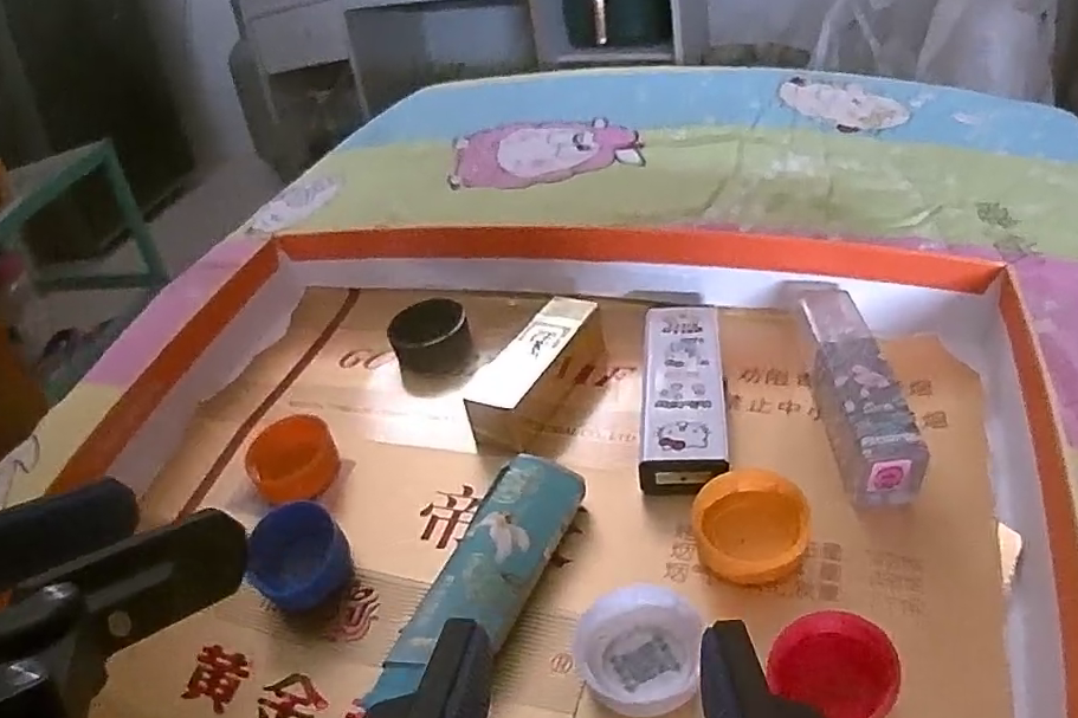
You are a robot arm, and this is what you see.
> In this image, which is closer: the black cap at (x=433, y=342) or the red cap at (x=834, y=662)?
red cap
